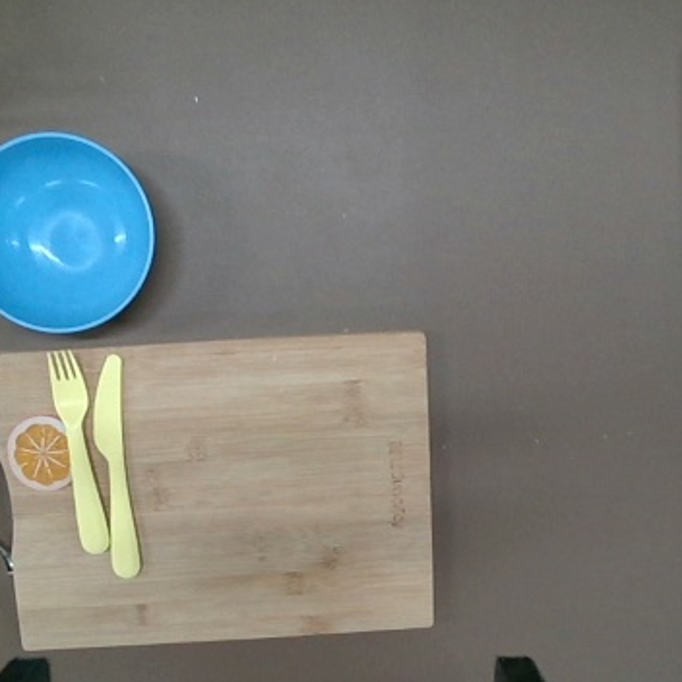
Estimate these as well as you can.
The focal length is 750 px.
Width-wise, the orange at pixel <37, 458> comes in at 4.6 cm.
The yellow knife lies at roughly 56.6 cm from the camera.
